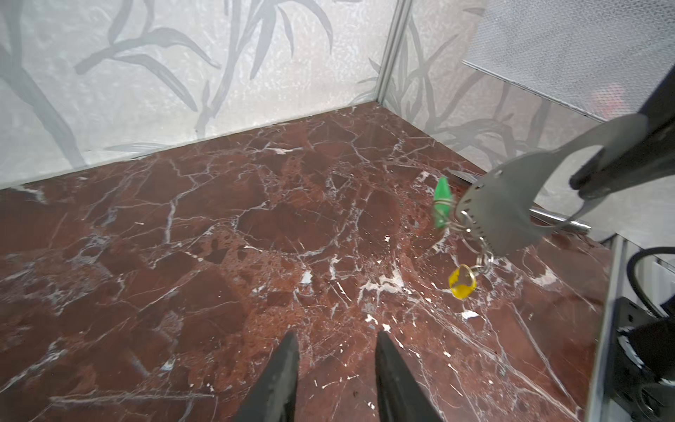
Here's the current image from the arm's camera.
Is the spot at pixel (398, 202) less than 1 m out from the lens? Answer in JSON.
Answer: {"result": true}
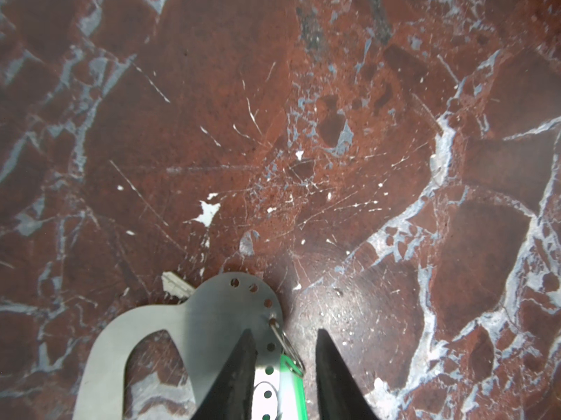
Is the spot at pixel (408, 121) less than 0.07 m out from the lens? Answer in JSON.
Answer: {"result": false}
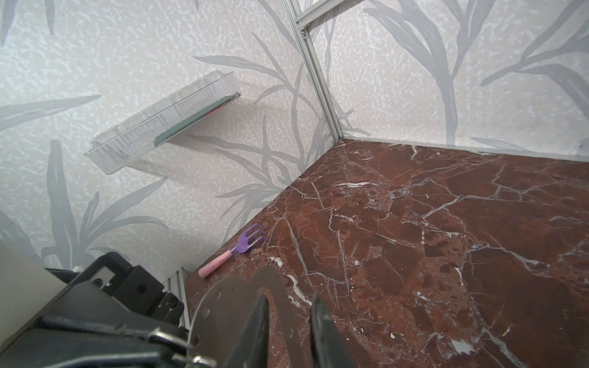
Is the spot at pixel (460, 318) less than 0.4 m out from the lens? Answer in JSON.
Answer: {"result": true}
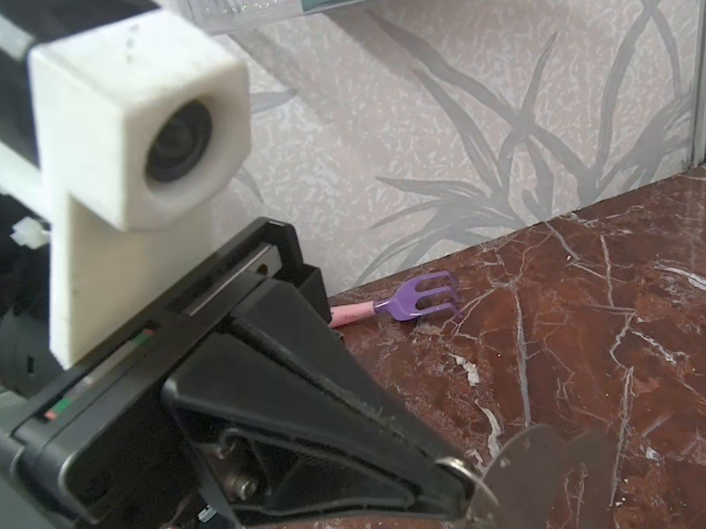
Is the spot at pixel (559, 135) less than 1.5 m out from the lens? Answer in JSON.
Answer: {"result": true}
